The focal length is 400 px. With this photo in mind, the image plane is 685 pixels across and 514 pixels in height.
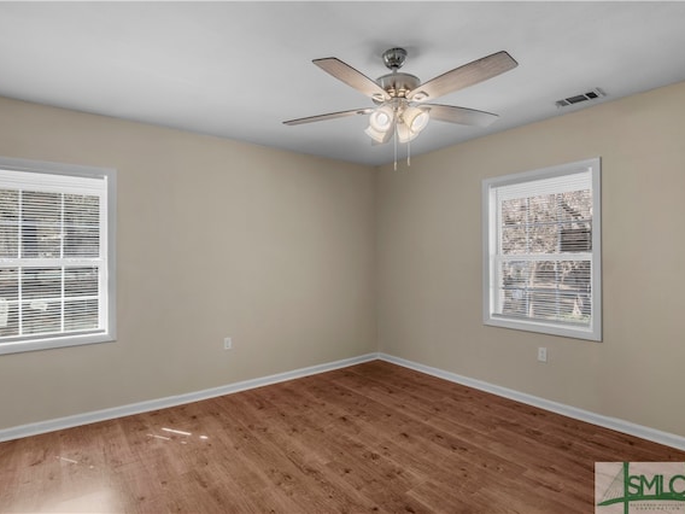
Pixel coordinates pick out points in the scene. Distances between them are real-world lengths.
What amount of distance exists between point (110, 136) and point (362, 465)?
321cm

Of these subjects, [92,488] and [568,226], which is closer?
[92,488]

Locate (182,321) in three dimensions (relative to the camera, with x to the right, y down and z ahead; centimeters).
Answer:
(-148, 60, 369)

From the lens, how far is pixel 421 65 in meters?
2.46

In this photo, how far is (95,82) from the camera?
2.67 m

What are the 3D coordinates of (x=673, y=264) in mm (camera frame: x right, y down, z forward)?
(2313, 55, 2869)

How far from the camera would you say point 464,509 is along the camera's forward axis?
7.07 ft

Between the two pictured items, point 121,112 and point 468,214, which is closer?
point 121,112

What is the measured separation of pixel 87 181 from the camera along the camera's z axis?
326 cm

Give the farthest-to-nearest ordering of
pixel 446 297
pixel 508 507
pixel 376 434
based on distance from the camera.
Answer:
pixel 446 297
pixel 376 434
pixel 508 507

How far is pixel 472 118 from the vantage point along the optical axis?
234 centimetres

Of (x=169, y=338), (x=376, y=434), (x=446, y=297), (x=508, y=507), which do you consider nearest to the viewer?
(x=508, y=507)

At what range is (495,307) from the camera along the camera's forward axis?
4.01 meters

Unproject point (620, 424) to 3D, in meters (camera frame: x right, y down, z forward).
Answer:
(2.10, 1.26, 3.09)

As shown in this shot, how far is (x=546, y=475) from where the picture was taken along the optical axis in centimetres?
247

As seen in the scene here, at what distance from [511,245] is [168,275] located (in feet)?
10.6

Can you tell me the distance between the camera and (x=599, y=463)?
260 cm

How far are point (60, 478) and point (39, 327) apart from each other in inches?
48.3

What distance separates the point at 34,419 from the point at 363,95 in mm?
3442

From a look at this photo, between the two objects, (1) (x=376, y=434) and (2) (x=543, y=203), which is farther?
(2) (x=543, y=203)

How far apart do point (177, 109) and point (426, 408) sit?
325cm

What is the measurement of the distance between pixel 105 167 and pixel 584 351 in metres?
4.21

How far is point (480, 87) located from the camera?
2.81m
